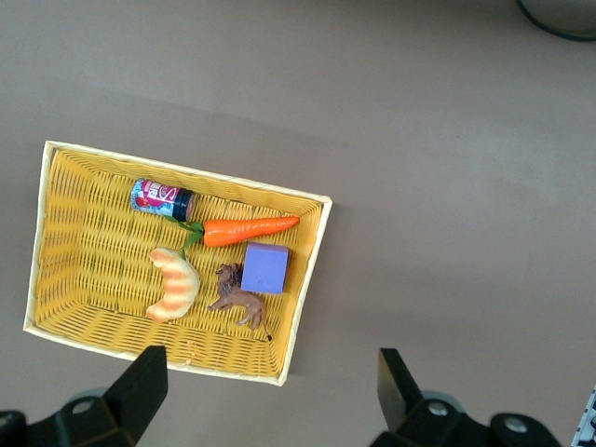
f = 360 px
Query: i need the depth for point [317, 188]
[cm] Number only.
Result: 55.8
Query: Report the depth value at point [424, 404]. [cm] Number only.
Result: 10.7
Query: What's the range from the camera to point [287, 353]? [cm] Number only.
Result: 52.1
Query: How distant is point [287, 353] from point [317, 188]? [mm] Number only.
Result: 249
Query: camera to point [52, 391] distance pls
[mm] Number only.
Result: 586
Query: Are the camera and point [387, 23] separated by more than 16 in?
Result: yes
